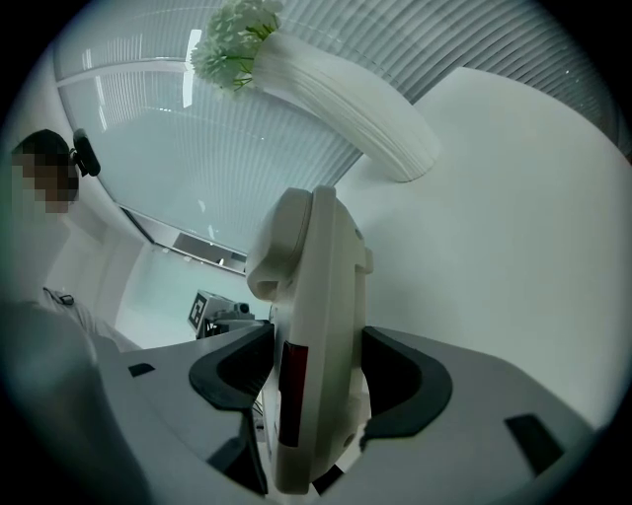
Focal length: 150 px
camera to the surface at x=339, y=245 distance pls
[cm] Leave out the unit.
9.4
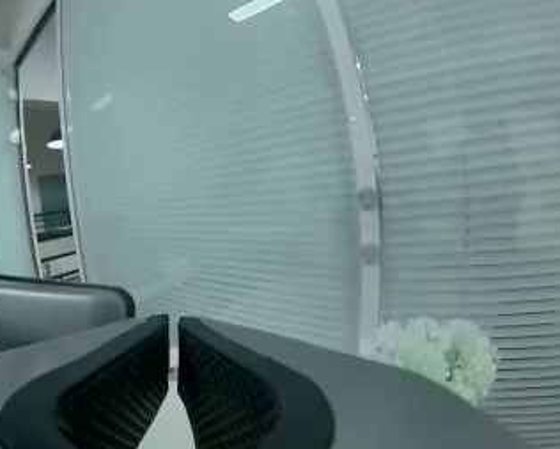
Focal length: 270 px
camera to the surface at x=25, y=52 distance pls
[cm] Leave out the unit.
97.2
